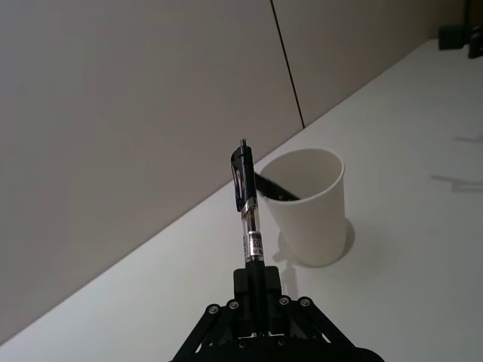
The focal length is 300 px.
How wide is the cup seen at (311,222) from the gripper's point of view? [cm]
The cup seen at (311,222): about 7.1 cm.
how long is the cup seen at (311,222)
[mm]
118 mm or so.
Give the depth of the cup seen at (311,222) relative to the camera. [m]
0.271 m.
